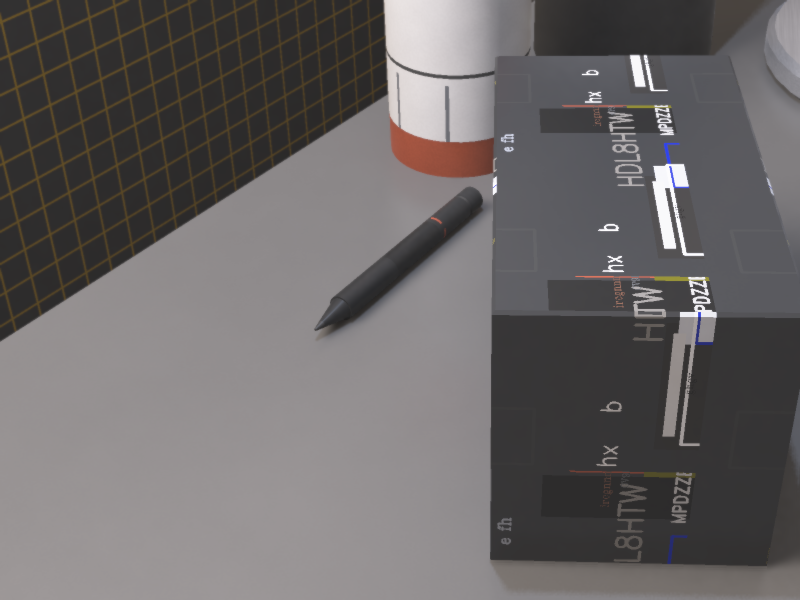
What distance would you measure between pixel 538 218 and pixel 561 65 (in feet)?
0.274

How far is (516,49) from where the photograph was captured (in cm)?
46.5

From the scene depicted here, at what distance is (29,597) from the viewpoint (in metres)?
0.327

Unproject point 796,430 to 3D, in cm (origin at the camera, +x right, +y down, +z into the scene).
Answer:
(11.1, 3.7, 36.7)

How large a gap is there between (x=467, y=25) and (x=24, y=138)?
475 mm

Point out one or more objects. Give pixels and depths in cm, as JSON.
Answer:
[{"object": "pen", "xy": [400, 257], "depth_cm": 43.0}]

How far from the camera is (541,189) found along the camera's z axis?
1.069 feet

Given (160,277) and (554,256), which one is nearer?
(554,256)

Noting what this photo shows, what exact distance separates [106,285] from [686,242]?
0.211 m

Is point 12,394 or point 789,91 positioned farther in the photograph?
point 789,91

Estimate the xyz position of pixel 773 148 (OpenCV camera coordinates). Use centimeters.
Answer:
(14.1, -5.7, 49.4)

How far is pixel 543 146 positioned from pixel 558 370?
75mm

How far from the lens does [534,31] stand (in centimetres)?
56.5

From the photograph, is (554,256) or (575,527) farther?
(575,527)

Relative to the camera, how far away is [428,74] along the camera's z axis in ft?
1.520

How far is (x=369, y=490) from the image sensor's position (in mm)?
354

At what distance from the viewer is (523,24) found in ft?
1.519

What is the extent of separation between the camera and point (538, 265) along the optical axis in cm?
29.9
